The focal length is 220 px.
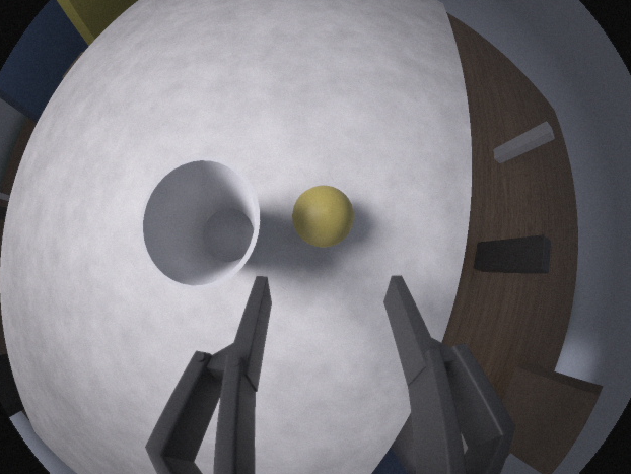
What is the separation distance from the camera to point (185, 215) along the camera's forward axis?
0.555ft

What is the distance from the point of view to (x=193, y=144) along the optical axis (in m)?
0.218

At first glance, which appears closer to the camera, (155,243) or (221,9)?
(155,243)

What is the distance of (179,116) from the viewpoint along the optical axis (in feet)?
0.714

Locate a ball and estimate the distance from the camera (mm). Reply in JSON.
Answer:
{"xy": [323, 216], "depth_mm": 174}

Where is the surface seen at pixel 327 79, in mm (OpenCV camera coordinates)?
(16, -216, 250)

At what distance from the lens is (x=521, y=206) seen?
1.505m

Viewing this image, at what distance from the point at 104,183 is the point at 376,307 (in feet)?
1.260

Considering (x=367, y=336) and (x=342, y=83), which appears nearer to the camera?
(x=367, y=336)

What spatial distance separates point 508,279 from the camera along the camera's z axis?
1393 mm

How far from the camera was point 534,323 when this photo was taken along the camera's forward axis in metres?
1.442

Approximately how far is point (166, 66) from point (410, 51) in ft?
1.406

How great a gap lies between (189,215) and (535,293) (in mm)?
2839

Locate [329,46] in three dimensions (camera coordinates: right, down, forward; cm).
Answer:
(2.2, -30.3, 25.9)

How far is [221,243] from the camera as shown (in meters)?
0.210

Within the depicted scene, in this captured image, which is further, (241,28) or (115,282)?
(241,28)

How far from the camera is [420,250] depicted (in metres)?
0.245

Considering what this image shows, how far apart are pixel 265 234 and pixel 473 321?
1.772 m
